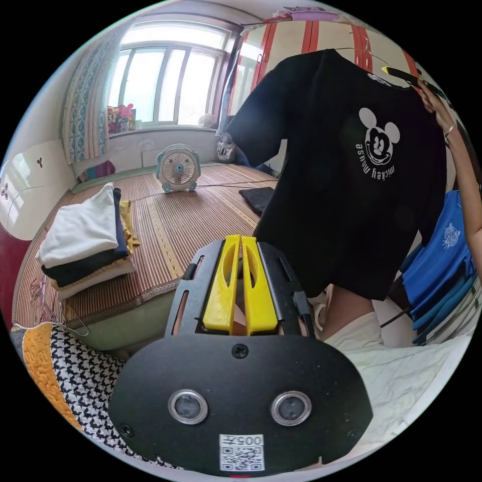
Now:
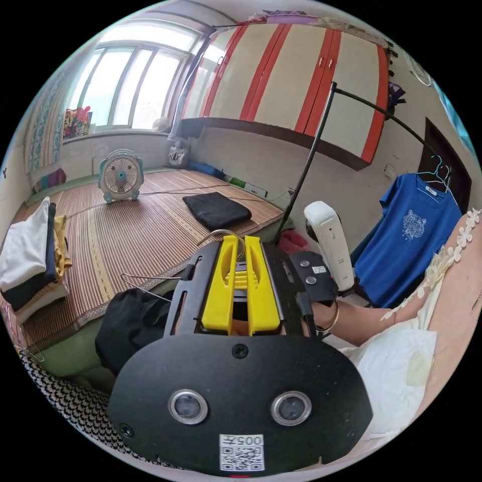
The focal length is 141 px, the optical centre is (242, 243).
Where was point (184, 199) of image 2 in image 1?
[240, 192]
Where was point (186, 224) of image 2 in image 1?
[244, 215]
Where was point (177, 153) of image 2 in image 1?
[225, 149]
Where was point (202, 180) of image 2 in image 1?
[252, 175]
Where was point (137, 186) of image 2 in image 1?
[194, 178]
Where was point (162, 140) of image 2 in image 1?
[210, 136]
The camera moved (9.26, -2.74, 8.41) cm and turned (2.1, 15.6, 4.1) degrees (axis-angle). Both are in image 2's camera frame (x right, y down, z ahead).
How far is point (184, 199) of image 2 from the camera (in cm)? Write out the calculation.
Match in image 1: (240, 192)
Lens distortion: too large to triangulate
Depth by eye ≈ 93.6 cm
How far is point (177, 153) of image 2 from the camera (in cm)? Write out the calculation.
Match in image 1: (225, 149)
Lens distortion: too large to triangulate
Depth by eye ≈ 182.0 cm
